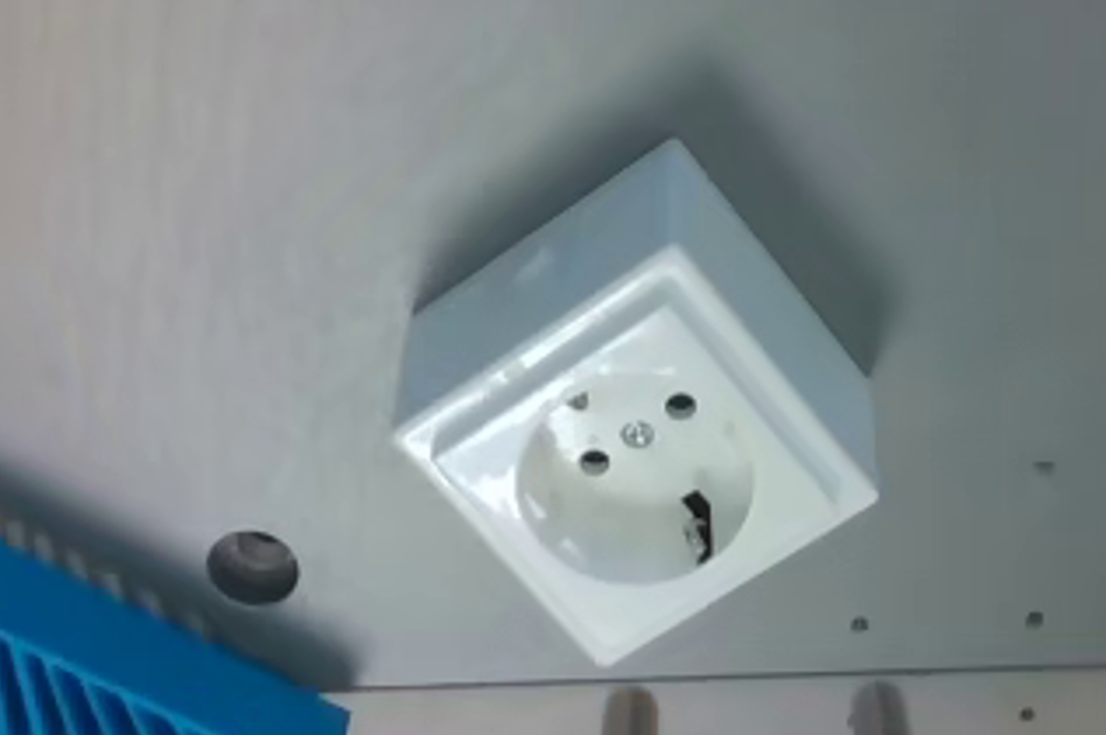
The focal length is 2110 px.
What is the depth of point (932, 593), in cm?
43.1
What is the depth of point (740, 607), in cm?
43.2
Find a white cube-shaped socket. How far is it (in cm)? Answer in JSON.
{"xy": [624, 404], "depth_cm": 36.9}
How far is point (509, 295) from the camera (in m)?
0.371
